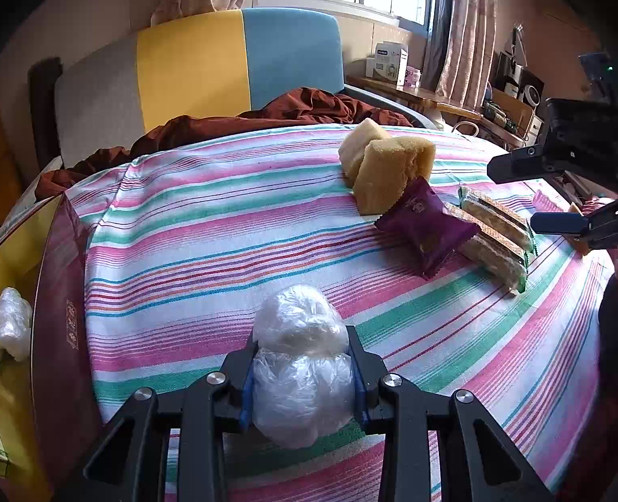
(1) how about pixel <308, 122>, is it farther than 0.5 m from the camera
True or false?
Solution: false
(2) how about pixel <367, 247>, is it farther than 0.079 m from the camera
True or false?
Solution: true
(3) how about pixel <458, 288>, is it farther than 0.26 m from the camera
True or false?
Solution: false
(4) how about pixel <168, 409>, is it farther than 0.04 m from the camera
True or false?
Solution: true
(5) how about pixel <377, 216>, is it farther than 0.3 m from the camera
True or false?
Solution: false
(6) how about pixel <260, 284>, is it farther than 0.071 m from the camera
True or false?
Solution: true
